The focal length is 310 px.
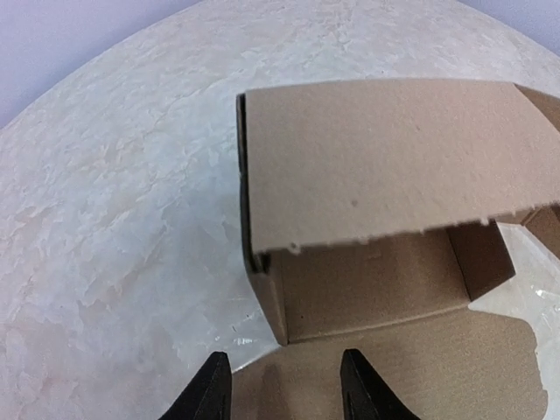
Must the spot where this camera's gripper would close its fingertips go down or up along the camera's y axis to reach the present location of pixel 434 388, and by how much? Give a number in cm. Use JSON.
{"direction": "down", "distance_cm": 4.1}

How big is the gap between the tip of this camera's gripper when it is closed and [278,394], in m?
0.056

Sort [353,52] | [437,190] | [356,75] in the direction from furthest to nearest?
[353,52] → [356,75] → [437,190]

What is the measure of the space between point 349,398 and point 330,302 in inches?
2.98

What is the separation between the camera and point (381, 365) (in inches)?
5.42

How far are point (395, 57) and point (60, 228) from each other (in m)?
0.342

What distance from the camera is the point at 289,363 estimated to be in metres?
0.142

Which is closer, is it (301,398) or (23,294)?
(301,398)

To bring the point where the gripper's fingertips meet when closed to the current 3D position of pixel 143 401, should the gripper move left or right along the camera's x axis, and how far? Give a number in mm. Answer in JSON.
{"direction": "left", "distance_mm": 75}

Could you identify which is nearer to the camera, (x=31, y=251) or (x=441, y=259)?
(x=441, y=259)

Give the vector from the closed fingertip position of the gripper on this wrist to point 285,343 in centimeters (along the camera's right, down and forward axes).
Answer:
(0.1, 1.4, 4.8)

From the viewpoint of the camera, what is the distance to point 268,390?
135 mm

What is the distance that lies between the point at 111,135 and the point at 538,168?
11.36 inches

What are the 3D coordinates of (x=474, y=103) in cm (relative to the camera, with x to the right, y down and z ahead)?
(6.3, -3.5, 8.3)

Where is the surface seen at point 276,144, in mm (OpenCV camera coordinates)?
(-1, -16, 75)

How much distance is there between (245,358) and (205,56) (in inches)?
11.32

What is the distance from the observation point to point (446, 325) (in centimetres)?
14.4

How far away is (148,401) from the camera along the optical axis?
0.437 ft

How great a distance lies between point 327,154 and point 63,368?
0.642 feet

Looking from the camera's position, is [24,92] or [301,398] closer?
[301,398]

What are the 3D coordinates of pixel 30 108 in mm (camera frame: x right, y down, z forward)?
(-324, -133, 292)

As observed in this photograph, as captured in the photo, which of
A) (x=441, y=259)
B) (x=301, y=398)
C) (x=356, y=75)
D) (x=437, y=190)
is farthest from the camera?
(x=356, y=75)

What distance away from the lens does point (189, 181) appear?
0.675 ft

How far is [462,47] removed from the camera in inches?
11.45

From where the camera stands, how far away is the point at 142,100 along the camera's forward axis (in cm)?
26.3

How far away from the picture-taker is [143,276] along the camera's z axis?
17.2cm

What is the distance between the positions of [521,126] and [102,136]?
29.2 cm
